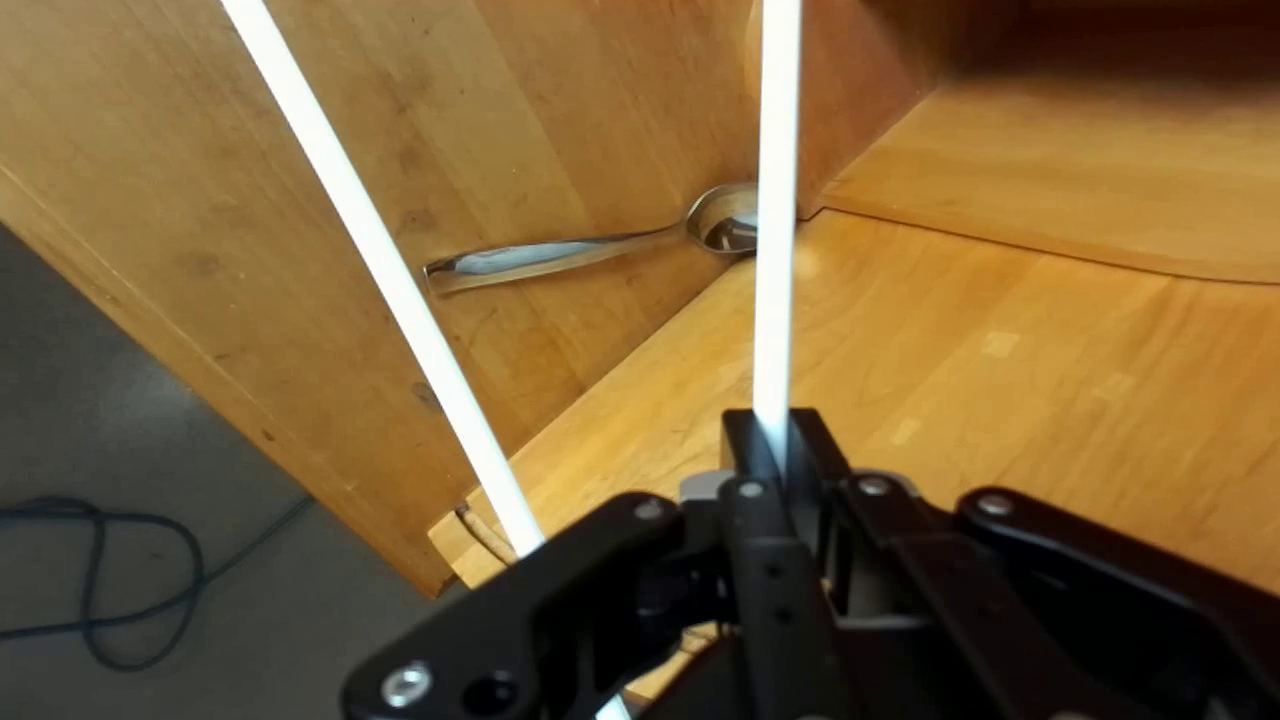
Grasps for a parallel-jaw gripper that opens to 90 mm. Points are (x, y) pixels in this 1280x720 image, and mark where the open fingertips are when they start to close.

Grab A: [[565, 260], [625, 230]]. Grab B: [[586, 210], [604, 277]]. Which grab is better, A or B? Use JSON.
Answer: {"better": "B", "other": "too_narrow"}

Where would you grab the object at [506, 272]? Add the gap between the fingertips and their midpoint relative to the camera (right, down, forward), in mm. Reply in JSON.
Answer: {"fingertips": [[582, 211], [589, 279]], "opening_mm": 34, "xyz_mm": [-29, -59, 365]}

